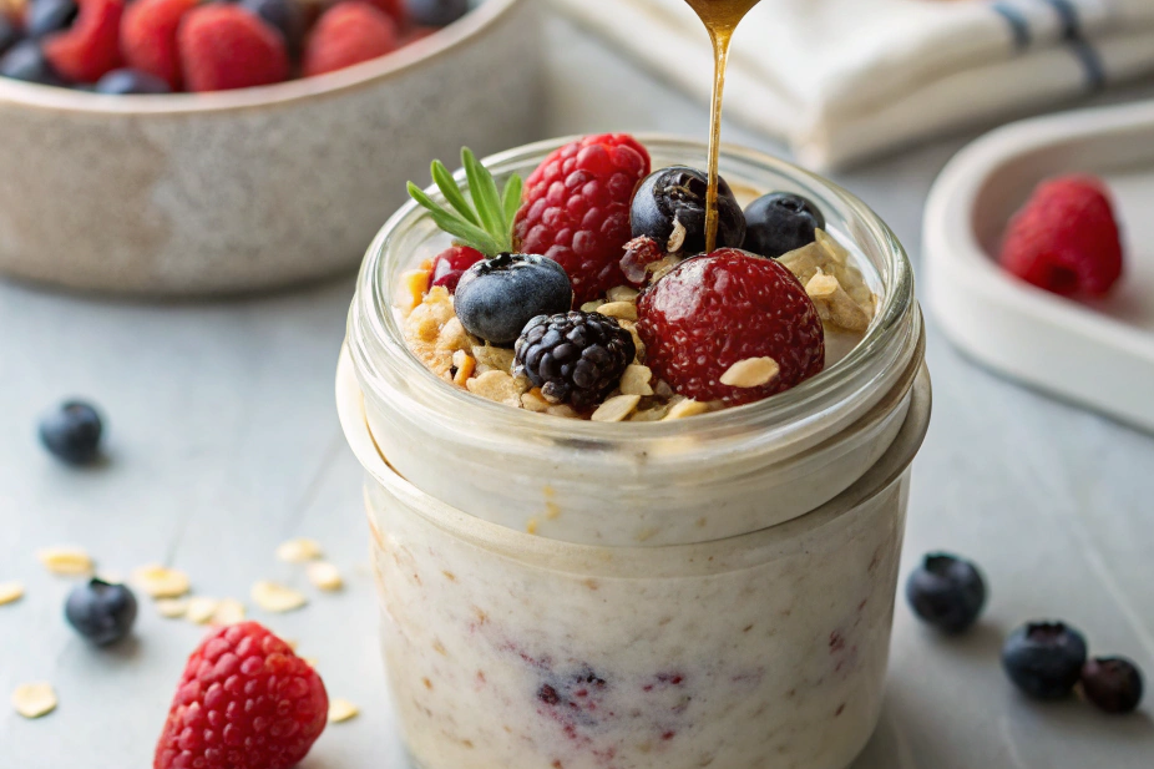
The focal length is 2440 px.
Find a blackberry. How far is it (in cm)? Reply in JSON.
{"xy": [573, 357], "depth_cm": 34.1}
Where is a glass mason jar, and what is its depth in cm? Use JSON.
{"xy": [638, 570], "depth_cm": 34.3}
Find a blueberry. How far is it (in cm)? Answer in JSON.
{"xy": [683, 210], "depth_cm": 35.9}
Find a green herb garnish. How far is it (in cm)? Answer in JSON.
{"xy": [474, 210], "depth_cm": 37.4}
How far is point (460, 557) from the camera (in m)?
0.35
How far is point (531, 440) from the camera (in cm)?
33.7
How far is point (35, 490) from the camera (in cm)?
46.0
